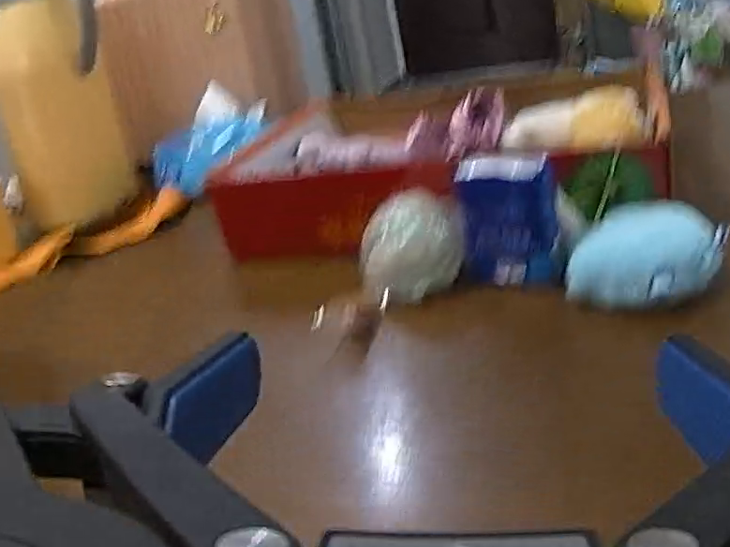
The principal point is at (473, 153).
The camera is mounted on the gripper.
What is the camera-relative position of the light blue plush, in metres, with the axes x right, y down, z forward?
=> (0.096, 0.047, 0.353)
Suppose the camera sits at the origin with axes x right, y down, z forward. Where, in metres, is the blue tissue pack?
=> (0.025, 0.025, 0.396)
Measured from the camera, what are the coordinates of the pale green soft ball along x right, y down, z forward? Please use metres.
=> (-0.028, 0.039, 0.408)
